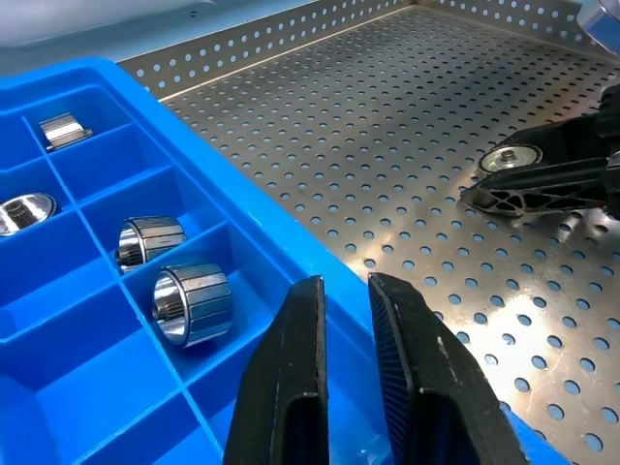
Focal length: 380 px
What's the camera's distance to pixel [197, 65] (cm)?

Approximately 40.0 cm

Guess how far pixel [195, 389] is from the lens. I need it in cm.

Approximately 12.9 cm

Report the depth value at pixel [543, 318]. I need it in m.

Approximately 0.203 m

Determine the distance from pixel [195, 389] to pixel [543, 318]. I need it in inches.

Approximately 7.1 in

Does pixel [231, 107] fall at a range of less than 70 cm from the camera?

Yep

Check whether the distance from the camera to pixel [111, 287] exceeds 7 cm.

Yep

